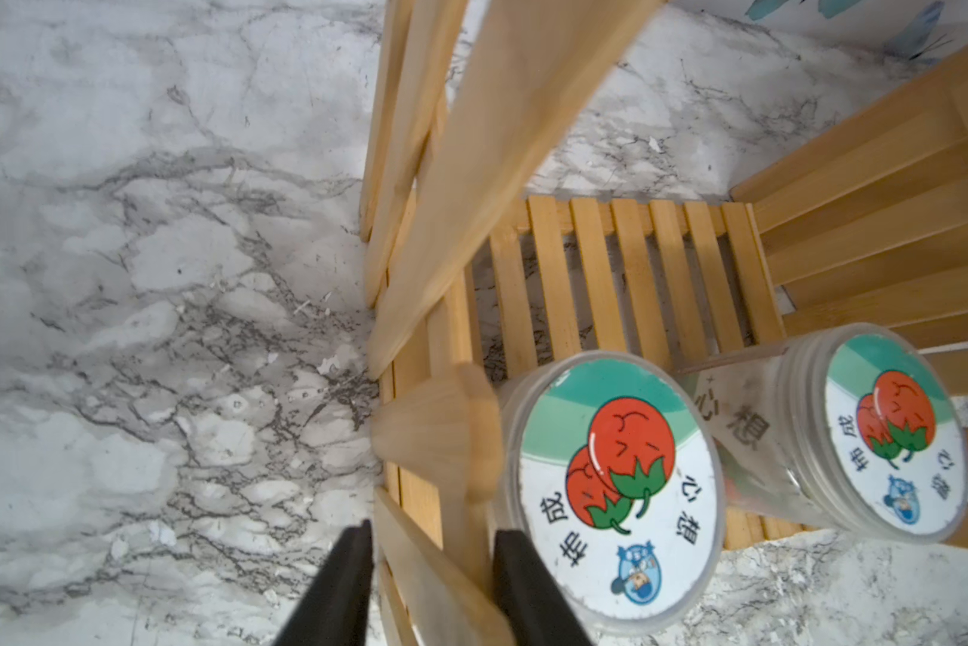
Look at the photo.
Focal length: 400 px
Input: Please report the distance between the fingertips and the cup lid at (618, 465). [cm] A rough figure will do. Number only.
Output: 7
